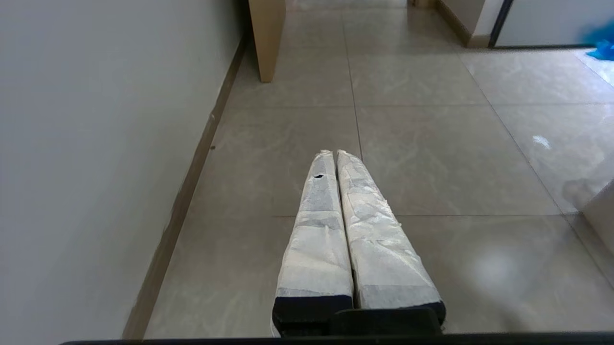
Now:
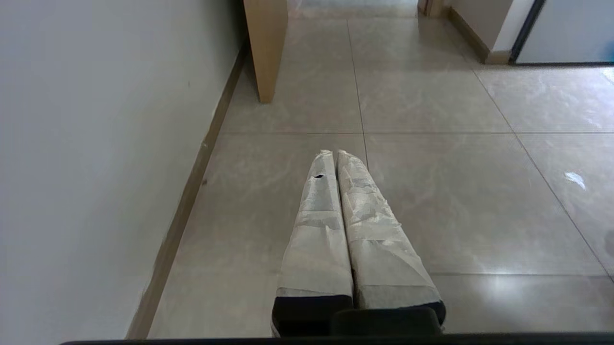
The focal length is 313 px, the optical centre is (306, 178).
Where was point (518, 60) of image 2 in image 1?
[496, 44]
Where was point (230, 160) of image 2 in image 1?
[236, 130]
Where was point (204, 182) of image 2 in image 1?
[212, 147]
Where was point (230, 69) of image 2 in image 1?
[233, 55]
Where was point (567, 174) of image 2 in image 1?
[534, 137]
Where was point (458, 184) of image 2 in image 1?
[438, 146]
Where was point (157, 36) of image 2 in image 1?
[174, 13]
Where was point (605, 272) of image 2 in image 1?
[560, 212]
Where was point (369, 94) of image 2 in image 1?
[360, 74]
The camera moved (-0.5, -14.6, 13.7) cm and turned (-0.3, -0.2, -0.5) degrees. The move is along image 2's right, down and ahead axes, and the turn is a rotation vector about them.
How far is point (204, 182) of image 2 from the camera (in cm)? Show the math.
Match in image 1: (212, 147)
Lens distortion: small
Without the rotation = (212, 147) rotated by (0.3, 0.2, 0.5) degrees = (213, 145)
Disparity in y = 145 − 182 = -37 px
Pixels from centre = 145 − 178 = -33 px
Depth = (focal length × move down − pixels from centre × move ahead) ÷ disparity = (313 × (-14.6) − (-33) × 13.7) ÷ (-37) = (-4569.8 − (-452.1)) ÷ (-37) = -4117.7 ÷ (-37) = 111.3 cm
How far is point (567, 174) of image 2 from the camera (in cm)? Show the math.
Match in image 1: (534, 137)
Lens distortion: small
Without the rotation = (534, 137) rotated by (0.3, 0.2, 0.5) degrees = (536, 137)
Disparity in y = 137 − 174 = -37 px
Pixels from centre = 137 − 178 = -41 px
Depth = (focal length × move down − pixels from centre × move ahead) ÷ disparity = (313 × (-14.6) − (-41) × 13.7) ÷ (-37) = (-4569.8 − (-561.7)) ÷ (-37) = -4008.1 ÷ (-37) = 108.3 cm
